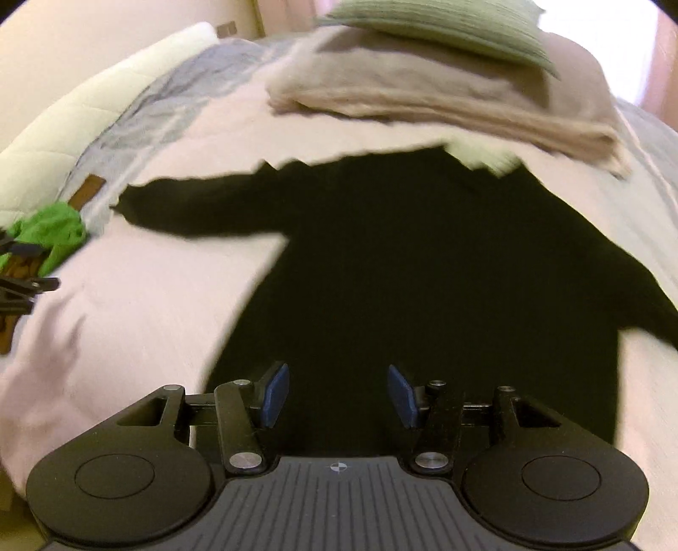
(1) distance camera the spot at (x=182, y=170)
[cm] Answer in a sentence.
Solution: The spot at (x=182, y=170) appears at a camera distance of 43.4 centimeters.
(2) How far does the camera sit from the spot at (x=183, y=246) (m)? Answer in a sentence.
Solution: The estimated depth of the spot at (x=183, y=246) from the camera is 0.343 meters.
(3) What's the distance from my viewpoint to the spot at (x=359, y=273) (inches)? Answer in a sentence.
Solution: In camera coordinates, the spot at (x=359, y=273) has a depth of 10.4 inches.
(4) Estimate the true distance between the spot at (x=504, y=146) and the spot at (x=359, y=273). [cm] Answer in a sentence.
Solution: The vector from the spot at (x=504, y=146) to the spot at (x=359, y=273) has a length of 34.2 centimeters.
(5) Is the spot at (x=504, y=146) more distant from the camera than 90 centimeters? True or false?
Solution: false
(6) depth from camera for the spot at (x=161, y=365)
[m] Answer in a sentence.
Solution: In this image, the depth of the spot at (x=161, y=365) is roughly 0.260 meters.
